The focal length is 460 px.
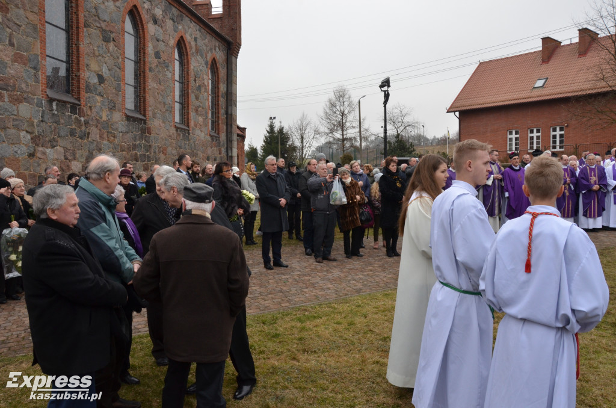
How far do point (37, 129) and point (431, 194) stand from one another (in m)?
9.41

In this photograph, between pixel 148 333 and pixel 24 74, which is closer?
pixel 148 333

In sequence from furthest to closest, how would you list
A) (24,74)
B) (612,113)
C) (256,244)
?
1. (612,113)
2. (256,244)
3. (24,74)

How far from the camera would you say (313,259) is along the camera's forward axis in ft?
33.6

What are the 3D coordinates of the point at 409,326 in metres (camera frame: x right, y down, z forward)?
(0.86, 1.04, 3.91)

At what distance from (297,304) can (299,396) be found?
2.72 meters

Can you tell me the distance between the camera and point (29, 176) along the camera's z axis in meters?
9.95

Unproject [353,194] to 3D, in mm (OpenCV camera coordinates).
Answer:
(992, -204, 10078)

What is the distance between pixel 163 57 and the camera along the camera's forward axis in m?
16.0

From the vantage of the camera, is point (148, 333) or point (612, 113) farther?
point (612, 113)

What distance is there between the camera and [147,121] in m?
14.8

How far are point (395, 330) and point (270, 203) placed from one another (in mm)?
5397

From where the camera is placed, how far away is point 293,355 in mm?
4918

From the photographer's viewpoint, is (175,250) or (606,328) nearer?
(175,250)

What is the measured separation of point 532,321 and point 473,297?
643 millimetres

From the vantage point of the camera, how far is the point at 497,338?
277cm

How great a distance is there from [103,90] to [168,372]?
11.2m

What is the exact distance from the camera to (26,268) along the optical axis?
295 centimetres

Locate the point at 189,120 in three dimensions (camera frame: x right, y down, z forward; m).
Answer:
(-4.60, -3.26, 17.94)

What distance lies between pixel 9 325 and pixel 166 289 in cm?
417

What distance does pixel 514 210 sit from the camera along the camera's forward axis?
11320 millimetres

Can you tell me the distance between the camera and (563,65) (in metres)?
35.8

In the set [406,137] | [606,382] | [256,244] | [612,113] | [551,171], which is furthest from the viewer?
[406,137]
